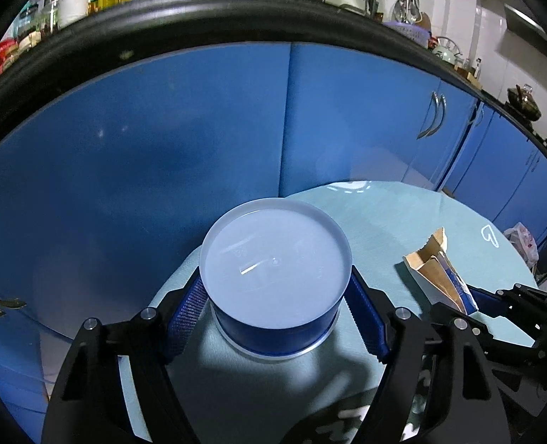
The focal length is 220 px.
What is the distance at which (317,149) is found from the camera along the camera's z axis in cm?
21.8

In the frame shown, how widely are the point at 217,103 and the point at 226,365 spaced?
175 millimetres

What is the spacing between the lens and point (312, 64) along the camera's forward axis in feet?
0.461

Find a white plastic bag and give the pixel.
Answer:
[522,239]

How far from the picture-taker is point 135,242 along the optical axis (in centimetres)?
16.1

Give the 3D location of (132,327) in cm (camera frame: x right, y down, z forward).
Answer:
(-5.4, 4.1, 6.4)

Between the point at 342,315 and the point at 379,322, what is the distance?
8.5 centimetres

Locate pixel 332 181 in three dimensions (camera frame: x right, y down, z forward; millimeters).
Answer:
(77, -53, 275)

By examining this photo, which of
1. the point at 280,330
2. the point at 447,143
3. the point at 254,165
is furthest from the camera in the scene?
the point at 447,143

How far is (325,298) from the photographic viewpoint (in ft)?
0.271

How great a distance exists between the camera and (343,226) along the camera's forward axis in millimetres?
207

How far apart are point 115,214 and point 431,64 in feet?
1.469

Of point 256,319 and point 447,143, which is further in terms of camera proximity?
point 447,143

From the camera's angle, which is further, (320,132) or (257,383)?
(320,132)

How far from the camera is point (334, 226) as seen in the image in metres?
0.104

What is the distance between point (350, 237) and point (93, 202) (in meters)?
0.217

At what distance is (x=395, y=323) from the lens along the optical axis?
0.068m

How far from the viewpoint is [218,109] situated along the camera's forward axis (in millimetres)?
131
